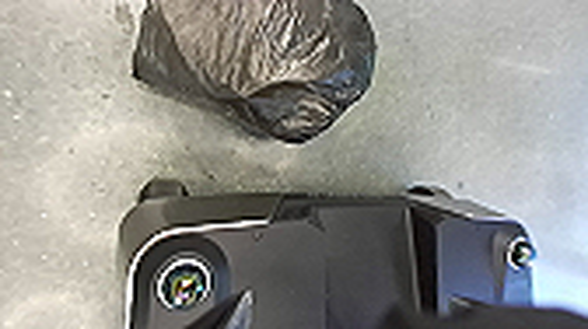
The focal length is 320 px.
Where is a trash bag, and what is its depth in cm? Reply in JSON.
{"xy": [274, 54], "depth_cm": 42.6}
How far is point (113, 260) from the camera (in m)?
0.580
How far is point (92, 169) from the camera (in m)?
0.558
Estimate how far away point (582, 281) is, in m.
1.216
